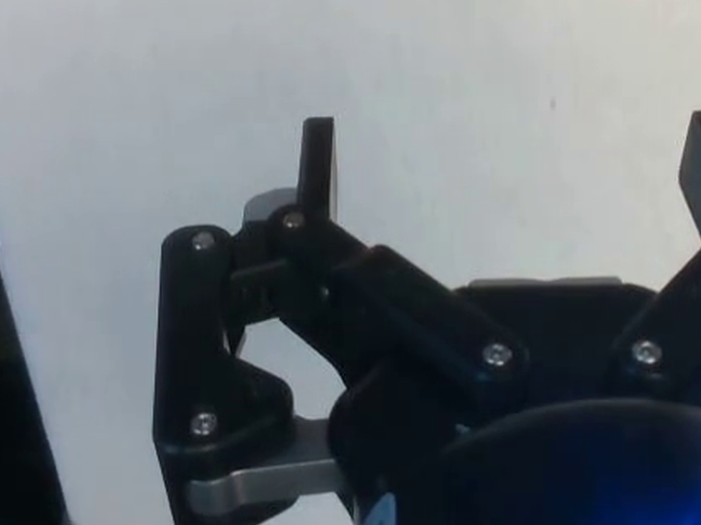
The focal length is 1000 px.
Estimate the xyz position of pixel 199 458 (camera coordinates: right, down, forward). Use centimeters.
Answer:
(-2.2, 2.8, 14.5)

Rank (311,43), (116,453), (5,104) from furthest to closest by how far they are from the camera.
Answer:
1. (116,453)
2. (5,104)
3. (311,43)

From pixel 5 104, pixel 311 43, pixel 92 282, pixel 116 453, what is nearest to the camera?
pixel 311 43

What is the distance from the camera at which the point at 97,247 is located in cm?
54.8

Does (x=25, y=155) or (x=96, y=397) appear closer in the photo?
(x=25, y=155)

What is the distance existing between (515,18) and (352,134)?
0.096 metres

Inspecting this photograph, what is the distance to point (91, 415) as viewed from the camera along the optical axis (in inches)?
24.28

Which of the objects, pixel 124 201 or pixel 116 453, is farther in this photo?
pixel 116 453

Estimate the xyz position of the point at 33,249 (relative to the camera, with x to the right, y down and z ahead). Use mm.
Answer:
(-172, -7, 555)

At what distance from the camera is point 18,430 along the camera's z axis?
1.719 m

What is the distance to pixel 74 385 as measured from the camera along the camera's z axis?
0.606 metres

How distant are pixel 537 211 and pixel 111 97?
21.8 centimetres

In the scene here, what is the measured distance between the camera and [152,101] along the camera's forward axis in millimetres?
495

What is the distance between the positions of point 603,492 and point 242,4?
1.273 ft

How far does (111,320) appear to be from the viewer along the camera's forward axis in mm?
574

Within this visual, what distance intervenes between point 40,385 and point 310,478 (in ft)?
1.628

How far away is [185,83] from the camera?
0.488m

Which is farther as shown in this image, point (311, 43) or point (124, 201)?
point (124, 201)

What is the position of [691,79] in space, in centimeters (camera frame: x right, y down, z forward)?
(15.5, -8.3, 45.1)

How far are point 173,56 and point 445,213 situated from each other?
0.500 ft

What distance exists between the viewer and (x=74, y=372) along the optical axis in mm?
600

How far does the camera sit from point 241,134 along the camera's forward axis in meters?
0.498

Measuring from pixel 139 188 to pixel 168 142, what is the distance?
3.3 cm
